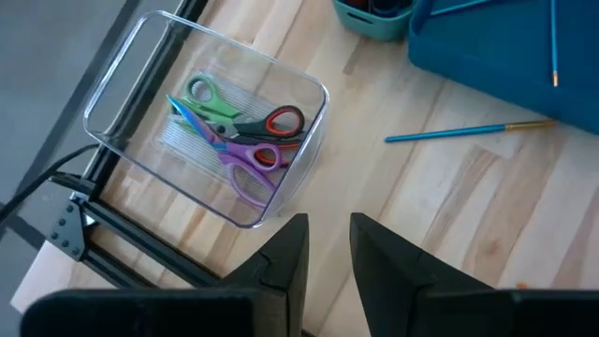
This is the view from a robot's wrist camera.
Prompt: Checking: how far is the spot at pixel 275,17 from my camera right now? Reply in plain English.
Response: It's 415 mm away.

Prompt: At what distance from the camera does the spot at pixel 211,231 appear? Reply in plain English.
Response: It's 390 mm away.

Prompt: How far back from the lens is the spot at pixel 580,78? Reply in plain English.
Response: Maybe 334 mm.

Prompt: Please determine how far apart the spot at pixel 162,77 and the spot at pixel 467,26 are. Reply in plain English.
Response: Estimated: 410 mm.

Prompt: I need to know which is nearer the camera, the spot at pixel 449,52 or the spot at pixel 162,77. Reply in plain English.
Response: The spot at pixel 449,52 is the nearer one.

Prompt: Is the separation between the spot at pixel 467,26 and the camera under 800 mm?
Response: Yes.

